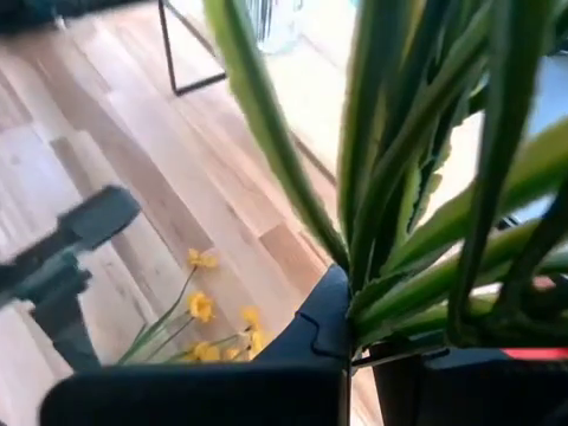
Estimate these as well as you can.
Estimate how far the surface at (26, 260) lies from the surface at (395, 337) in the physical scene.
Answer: About 0.201 m.
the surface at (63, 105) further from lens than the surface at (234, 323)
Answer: yes
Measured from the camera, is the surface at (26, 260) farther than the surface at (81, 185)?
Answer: no
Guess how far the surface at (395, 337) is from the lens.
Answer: I'd estimate 0.070 m.
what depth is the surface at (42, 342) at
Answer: The camera is 0.378 m from the surface at (42, 342).
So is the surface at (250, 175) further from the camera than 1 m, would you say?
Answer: no
